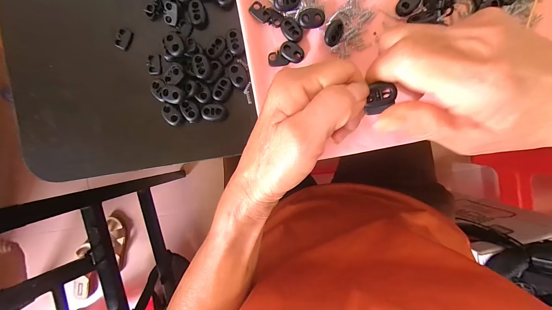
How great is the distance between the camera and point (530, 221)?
560 millimetres

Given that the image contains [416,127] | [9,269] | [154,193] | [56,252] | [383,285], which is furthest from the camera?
[56,252]

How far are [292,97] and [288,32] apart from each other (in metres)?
0.10

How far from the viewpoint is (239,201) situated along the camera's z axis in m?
0.17

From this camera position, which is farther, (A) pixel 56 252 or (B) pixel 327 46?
(A) pixel 56 252

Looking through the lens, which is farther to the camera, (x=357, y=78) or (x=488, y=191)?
(x=488, y=191)

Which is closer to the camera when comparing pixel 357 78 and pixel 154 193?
pixel 357 78

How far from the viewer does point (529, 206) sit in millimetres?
775

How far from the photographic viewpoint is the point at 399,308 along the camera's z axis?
0.578ft

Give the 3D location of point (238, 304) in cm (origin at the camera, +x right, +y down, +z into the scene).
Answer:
(-3.2, 12.7, 21.3)

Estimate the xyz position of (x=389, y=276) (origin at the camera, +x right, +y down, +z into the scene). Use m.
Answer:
(0.094, 0.101, 0.207)

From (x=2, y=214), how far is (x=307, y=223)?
36.5cm

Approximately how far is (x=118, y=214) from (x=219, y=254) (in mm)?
989

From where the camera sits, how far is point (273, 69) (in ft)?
0.72

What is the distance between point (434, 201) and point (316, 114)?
0.38m

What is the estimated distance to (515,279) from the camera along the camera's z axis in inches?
18.85

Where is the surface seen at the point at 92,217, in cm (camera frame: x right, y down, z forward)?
(-35.3, 12.1, 48.0)

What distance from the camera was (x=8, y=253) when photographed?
2.734ft

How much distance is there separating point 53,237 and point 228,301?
115.5cm

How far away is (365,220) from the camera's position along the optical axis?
28.8 centimetres

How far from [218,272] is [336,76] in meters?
0.17

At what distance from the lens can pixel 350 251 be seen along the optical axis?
9.81 inches

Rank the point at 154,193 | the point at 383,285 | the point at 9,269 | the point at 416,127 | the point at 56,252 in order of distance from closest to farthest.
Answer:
the point at 416,127 < the point at 383,285 < the point at 154,193 < the point at 9,269 < the point at 56,252
